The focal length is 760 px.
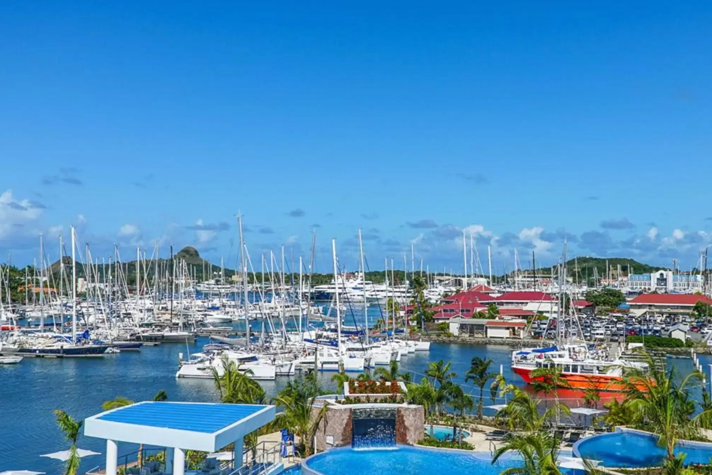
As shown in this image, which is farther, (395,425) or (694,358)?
(694,358)

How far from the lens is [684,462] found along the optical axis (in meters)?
23.1

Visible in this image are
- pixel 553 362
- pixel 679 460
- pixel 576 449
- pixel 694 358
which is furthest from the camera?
pixel 694 358

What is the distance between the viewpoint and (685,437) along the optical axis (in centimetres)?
2521

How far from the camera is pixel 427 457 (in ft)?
89.7

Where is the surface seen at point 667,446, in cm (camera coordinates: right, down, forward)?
(970, 654, 2288)

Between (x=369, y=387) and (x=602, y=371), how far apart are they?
24873 millimetres

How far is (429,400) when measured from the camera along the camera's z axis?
30.7 metres

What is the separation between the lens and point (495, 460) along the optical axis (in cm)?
2095

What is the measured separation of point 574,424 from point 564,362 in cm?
1922

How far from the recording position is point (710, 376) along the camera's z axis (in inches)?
1246

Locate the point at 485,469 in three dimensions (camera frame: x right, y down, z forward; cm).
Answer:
(443, 793, 2550)

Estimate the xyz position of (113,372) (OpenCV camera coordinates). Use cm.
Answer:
(-2014, 1133, 6554)

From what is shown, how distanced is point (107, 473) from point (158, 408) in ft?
9.11

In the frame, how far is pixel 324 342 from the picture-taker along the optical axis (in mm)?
74611

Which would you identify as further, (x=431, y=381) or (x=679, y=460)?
(x=431, y=381)

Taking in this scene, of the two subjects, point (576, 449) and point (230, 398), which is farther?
point (230, 398)

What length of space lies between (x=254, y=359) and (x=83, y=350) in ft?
65.1

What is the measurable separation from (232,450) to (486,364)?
1558cm

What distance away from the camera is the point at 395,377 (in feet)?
119

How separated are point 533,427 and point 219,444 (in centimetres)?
1211

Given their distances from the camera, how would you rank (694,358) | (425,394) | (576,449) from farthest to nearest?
(694,358) > (425,394) > (576,449)

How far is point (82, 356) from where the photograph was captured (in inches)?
2938
